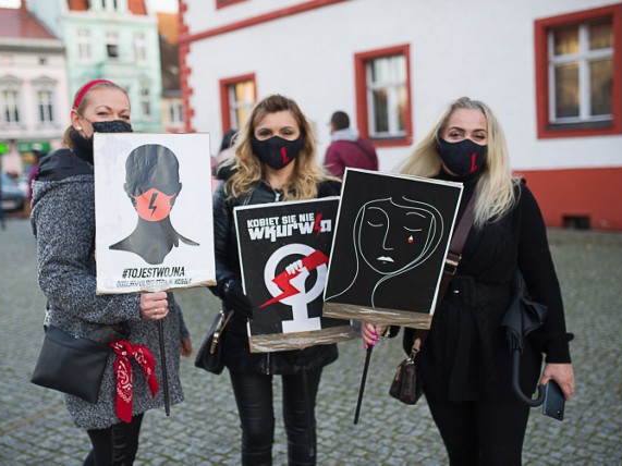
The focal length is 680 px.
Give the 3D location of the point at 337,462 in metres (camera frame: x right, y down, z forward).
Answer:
(0.14, 1.26, 3.72)

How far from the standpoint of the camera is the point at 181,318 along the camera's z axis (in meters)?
2.89

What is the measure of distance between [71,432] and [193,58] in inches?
590

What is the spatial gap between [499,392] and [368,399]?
216 cm

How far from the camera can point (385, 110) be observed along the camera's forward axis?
1425 centimetres

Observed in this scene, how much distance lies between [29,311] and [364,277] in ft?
20.6

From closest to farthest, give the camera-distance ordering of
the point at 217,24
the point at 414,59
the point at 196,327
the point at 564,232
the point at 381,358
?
the point at 381,358 → the point at 196,327 → the point at 564,232 → the point at 414,59 → the point at 217,24

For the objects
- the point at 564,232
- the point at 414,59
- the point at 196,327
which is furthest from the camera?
the point at 414,59

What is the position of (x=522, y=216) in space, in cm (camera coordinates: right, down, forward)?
(79, -6, 253)

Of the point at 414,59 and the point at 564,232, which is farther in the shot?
the point at 414,59

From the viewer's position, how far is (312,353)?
2.90 metres

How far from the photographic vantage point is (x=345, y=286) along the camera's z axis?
8.32 feet

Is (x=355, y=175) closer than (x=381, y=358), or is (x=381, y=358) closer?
(x=355, y=175)

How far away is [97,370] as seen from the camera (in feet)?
7.80

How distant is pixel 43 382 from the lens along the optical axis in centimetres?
236

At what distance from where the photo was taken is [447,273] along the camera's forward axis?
8.17 ft

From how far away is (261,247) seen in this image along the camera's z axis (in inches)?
109

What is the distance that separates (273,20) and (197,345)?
11.1 metres

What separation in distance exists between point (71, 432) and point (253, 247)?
2266 mm

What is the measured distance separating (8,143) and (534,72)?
119 ft

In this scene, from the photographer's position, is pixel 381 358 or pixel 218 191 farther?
pixel 381 358

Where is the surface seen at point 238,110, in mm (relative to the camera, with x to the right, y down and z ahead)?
(-1893, -3179, 17562)

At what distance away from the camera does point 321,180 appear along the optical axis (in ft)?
9.93
